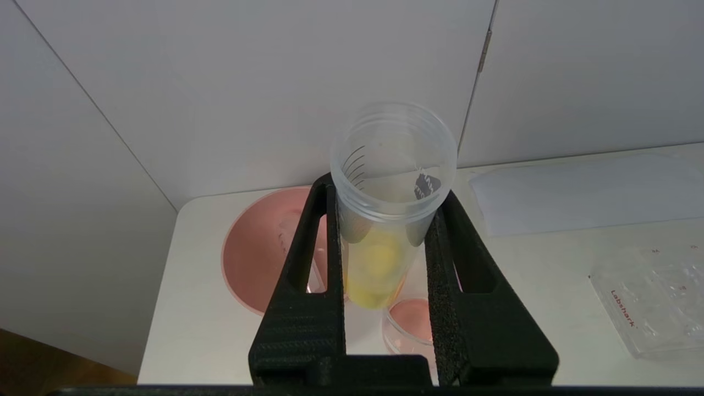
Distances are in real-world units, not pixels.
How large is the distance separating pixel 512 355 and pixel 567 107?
0.461 metres

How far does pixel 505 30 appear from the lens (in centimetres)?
34.4

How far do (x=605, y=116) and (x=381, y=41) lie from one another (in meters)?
0.323

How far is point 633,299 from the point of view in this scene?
0.339 m

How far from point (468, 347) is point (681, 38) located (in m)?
0.487

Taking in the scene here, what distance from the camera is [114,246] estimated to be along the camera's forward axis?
532 millimetres

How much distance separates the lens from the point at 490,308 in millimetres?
74

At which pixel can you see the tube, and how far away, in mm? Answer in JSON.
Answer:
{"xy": [379, 264], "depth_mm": 123}

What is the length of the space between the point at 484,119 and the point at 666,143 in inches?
11.77

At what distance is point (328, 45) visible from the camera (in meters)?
0.337

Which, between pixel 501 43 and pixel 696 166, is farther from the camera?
pixel 696 166

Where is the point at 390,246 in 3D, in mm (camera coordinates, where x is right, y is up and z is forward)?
(13, -16, 112)

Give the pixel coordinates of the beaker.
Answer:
[412,323]

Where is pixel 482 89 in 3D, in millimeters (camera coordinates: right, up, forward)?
(152, 119, 401)

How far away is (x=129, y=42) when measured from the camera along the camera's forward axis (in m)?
0.309

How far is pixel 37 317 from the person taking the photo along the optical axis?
0.657 metres

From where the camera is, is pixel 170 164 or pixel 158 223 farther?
pixel 158 223

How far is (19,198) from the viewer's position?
0.422 metres

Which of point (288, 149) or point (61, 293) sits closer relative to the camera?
point (288, 149)
